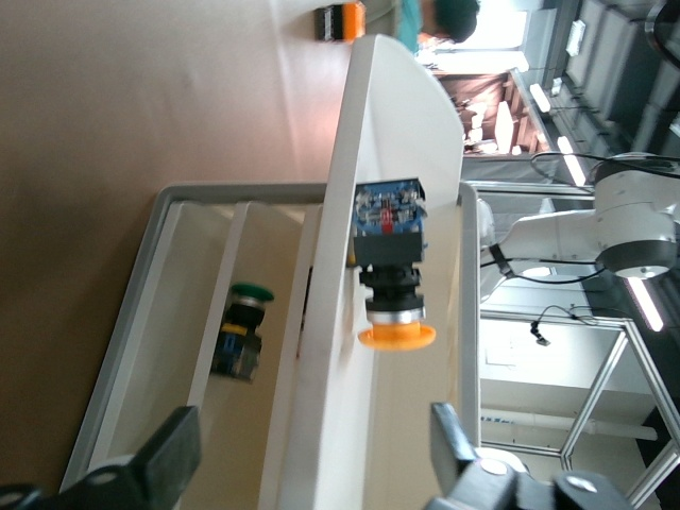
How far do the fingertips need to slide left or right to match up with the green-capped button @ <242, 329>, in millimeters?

It's 70 millimeters to the left.

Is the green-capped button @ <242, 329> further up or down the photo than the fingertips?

In the photo, the green-capped button @ <242, 329> appears further up.

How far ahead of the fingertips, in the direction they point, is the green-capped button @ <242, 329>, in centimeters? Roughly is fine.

Roughly 16 centimeters ahead of the tips.

